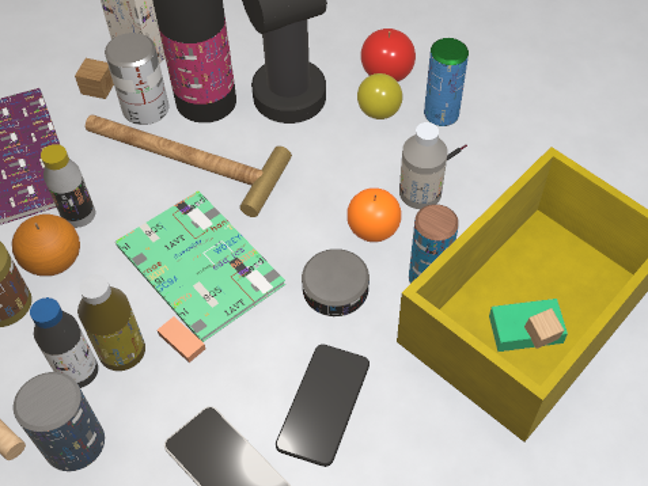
Q: please estimate depth for the phone at [322, 405]
In mm, please. No need to be exact.
A: roughly 1070 millimetres
Q: Please tell me the depth of the bottle at [423, 167] as seen from the camera. In mm, please. No need to be exact.
A: roughly 1162 millimetres
Q: Length of the straight line joining the phone at [322, 405] and the bottle at [423, 167]? In mm, please. No need to be exact.
A: roughly 331 millimetres
Q: what is distance of the book at [200, 265] to the camera
In mm, please. No need to be exact.
A: roughly 1181 millimetres
